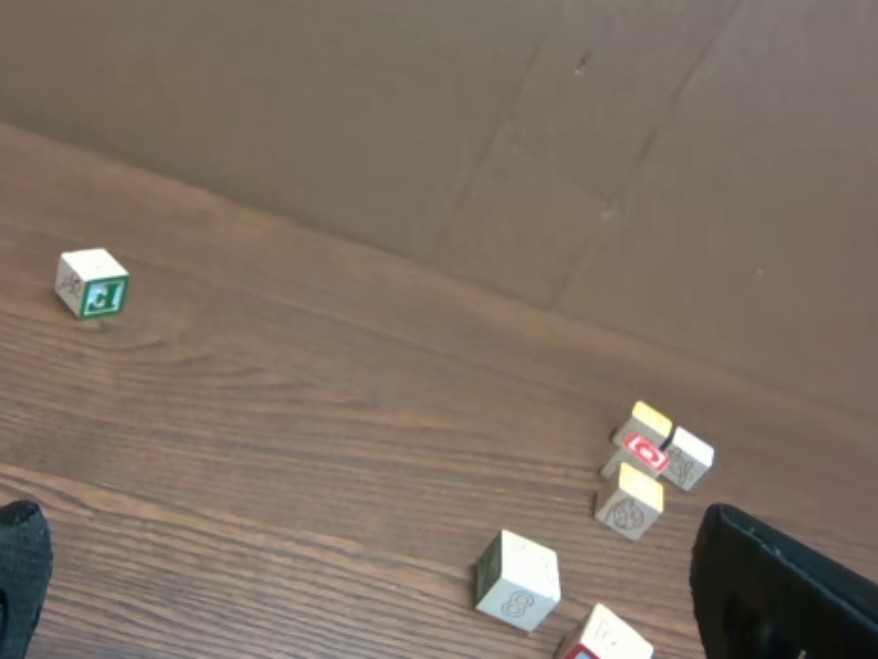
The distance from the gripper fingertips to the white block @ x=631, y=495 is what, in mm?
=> 339
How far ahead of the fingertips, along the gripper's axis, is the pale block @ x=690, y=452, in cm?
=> 29.4
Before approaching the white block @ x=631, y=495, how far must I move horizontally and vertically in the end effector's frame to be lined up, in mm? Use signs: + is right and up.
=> (167, -193)
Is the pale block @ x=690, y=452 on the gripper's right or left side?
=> right
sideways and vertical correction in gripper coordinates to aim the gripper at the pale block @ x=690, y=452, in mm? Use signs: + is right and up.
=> (244, -215)
